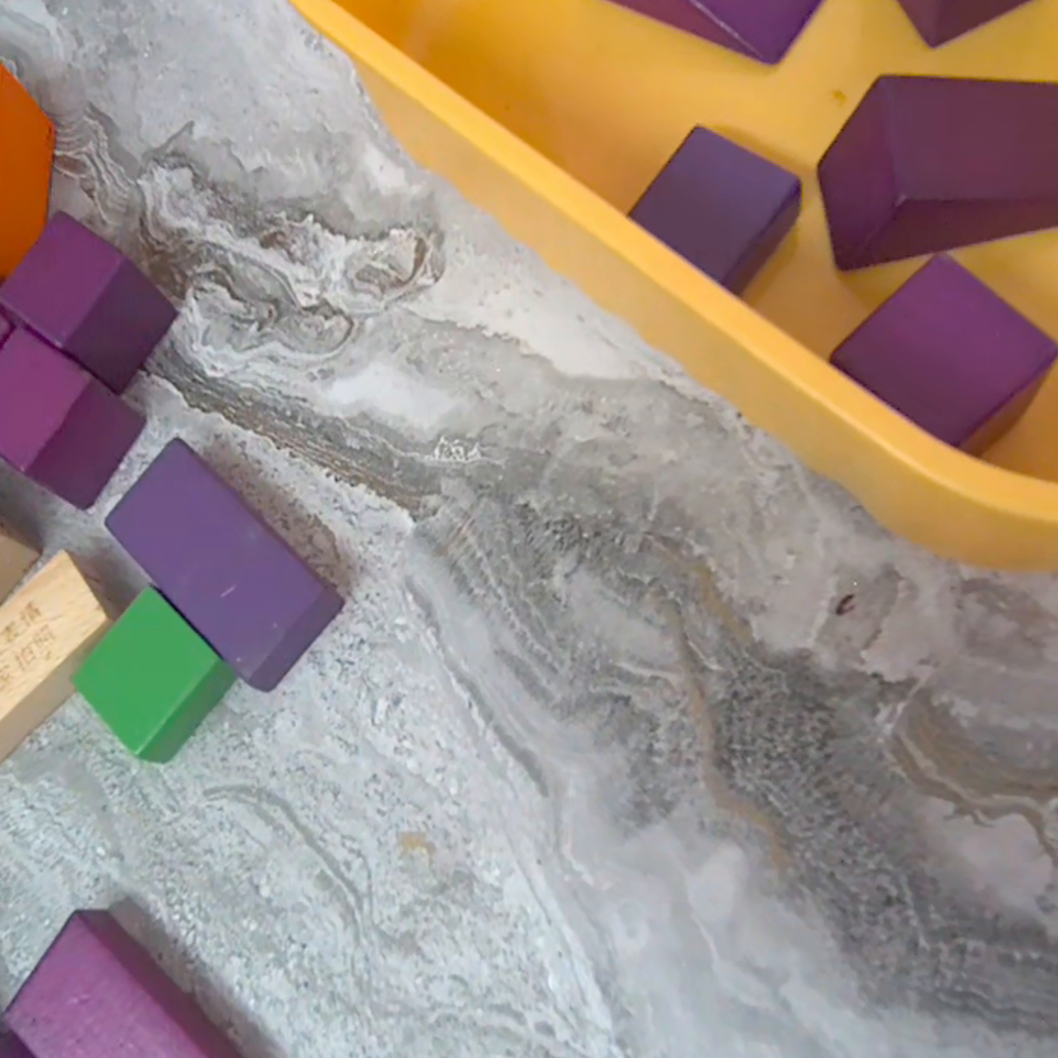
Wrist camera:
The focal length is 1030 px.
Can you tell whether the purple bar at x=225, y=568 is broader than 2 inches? no
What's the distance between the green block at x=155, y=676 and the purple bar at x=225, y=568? about 1.2 inches
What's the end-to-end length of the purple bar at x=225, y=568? about 2.5 inches
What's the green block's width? about 1.3 inches
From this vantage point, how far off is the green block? about 9.9 inches
